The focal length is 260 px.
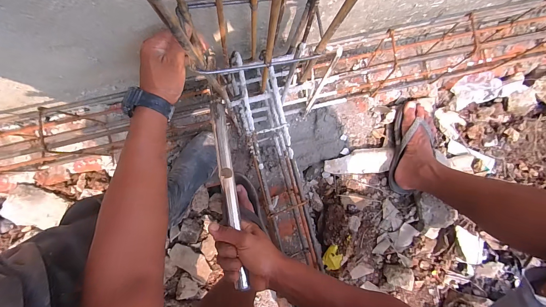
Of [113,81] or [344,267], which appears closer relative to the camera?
[113,81]

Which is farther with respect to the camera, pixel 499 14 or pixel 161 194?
pixel 499 14

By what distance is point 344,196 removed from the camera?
2.502 ft

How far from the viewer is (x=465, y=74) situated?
731 mm

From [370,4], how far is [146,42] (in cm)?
41.6

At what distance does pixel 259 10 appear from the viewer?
1.427 ft

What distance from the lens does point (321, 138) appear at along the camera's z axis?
0.728 meters

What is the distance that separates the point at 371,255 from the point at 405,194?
0.710 feet

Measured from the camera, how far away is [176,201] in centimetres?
59.5

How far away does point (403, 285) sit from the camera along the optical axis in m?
0.739

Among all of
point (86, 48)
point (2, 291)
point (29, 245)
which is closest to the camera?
point (2, 291)

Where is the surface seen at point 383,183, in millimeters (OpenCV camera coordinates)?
(325, 89, 755)

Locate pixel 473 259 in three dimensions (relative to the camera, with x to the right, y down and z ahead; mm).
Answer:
(511, 272, 654)

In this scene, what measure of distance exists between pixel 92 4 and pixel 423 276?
0.970m

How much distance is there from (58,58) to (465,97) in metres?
0.977

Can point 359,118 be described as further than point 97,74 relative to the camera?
Yes

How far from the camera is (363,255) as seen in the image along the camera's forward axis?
78.3cm

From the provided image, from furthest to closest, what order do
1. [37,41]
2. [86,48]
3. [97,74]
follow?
1. [97,74]
2. [86,48]
3. [37,41]

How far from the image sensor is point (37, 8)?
303 millimetres

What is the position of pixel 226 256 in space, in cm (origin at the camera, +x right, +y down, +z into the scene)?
(-7.2, 16.1, 40.2)

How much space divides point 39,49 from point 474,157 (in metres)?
0.985

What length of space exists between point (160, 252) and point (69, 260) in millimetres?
112

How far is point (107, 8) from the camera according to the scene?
336 millimetres
